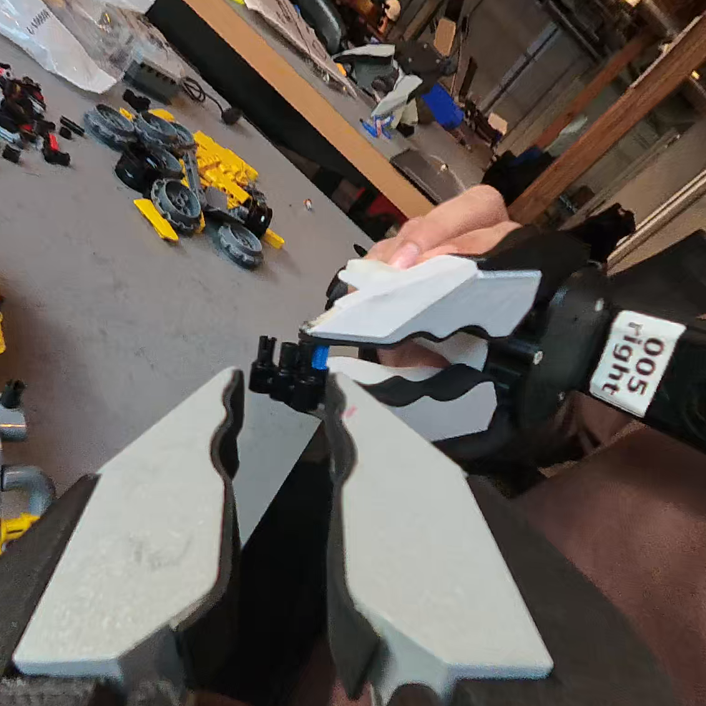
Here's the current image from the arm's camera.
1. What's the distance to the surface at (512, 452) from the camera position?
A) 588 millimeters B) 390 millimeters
B
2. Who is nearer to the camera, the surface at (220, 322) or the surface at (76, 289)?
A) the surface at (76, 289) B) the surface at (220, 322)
A
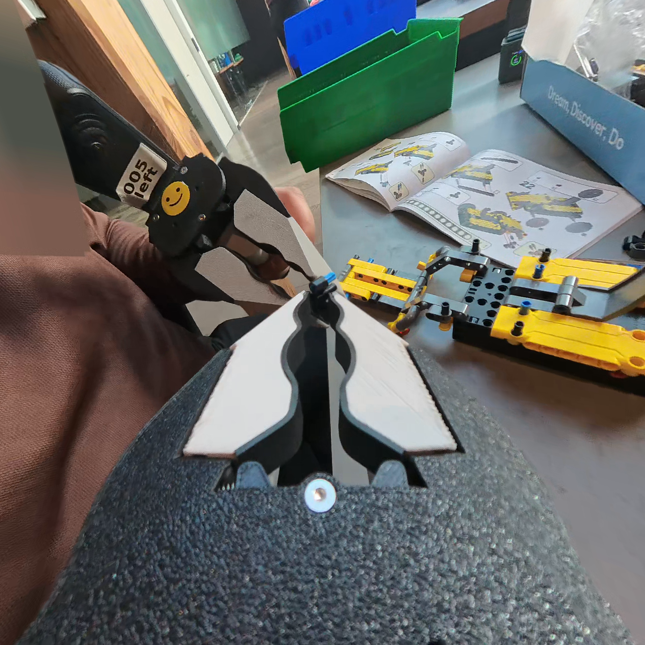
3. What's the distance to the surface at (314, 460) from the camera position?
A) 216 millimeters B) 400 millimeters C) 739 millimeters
A
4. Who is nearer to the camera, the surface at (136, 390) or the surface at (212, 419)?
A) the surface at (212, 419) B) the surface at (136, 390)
A
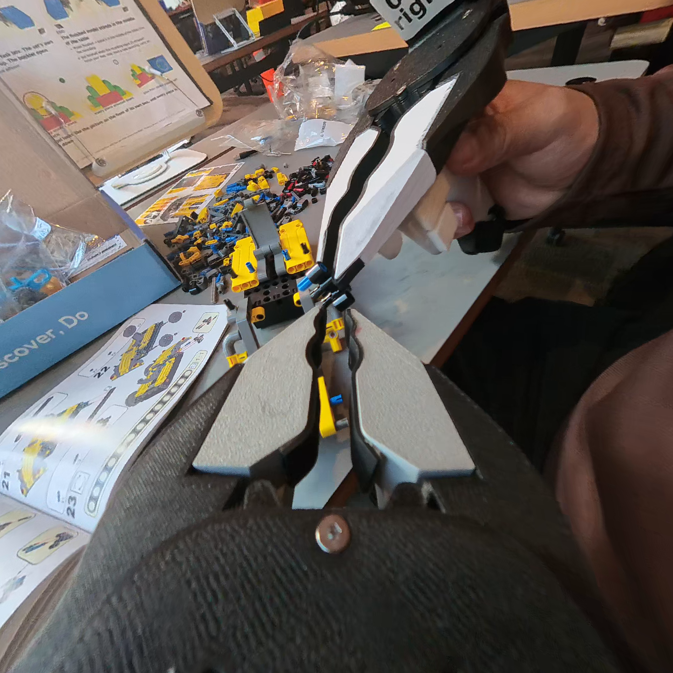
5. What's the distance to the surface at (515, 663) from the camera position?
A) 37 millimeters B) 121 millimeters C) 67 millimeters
A
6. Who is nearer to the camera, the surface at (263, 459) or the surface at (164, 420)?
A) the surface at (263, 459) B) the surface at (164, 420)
A
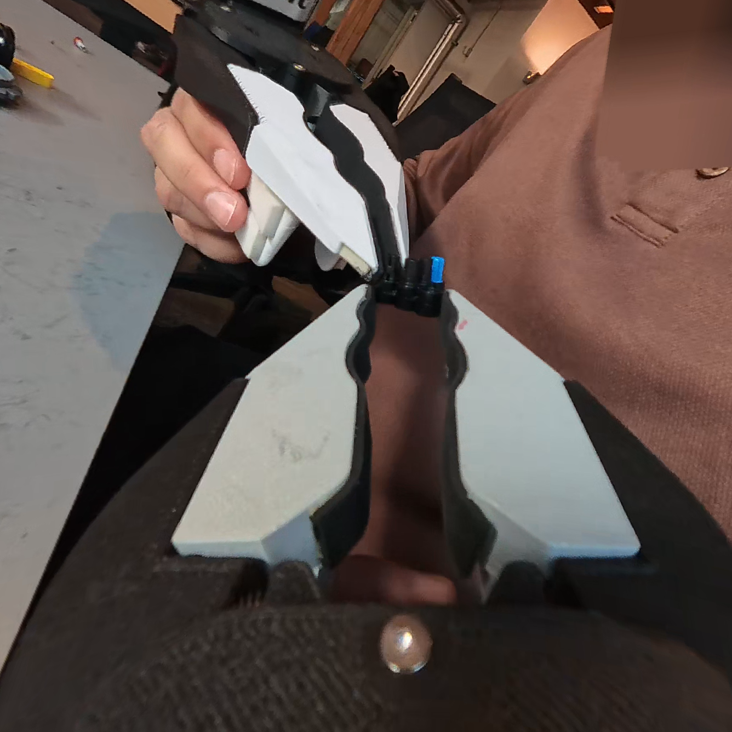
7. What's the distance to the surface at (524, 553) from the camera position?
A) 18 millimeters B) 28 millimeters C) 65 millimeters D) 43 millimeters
C
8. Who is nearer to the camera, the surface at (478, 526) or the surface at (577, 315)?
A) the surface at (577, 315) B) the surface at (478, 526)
B
